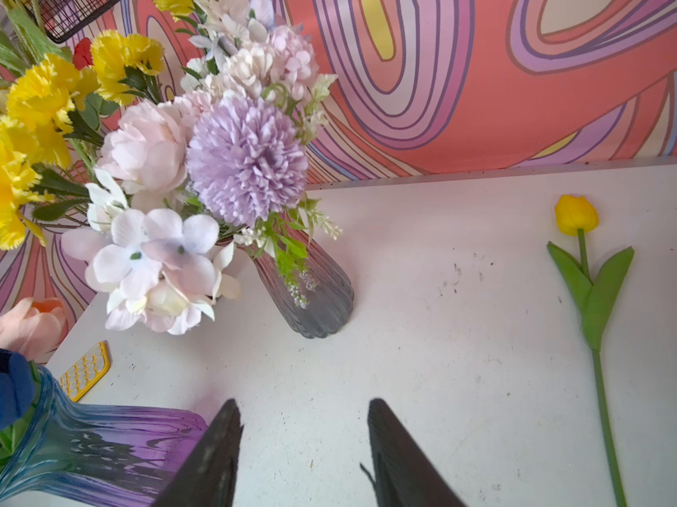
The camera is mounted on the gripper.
Q1. how much further forward from fingertips to the loose yellow tulip at (x=576, y=214)
[centimeters]
A1. 24.8 centimetres.

Q2. Which way is the loose yellow tulip at (x=576, y=214) from the gripper, left or right?
A2. Right.

